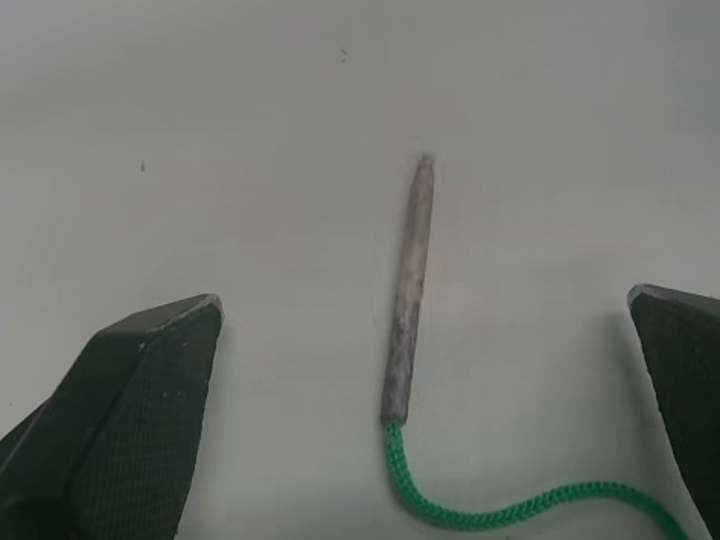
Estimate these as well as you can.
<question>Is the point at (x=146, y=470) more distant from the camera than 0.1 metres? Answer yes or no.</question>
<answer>No.</answer>
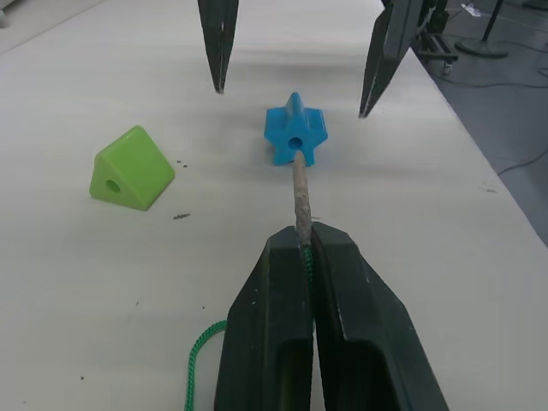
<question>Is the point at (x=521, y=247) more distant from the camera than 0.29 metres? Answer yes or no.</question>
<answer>No.</answer>
